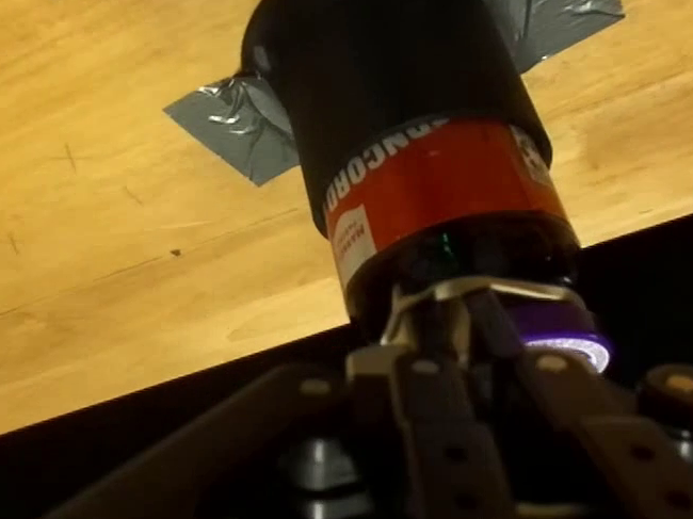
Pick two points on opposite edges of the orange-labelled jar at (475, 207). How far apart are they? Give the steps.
Real size ≈ 6.6 cm
Endpoints: (332, 244), (553, 188)
Size in pixels = √((553 − 332)² + (244 − 188)²) = 228 px
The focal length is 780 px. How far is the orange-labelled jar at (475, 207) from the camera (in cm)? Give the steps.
Distance from the camera = focal length × real size ÷ size in pixels = 780 × 6.6 ÷ 228 = 22.6 cm
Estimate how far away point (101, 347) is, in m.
0.473
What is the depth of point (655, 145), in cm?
39.4
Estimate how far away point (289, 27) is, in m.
0.258
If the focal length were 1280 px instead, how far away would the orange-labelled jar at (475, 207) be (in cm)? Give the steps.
Distance from the camera = focal length × real size ÷ size in pixels = 1280 × 6.6 ÷ 228 = 37.1 cm
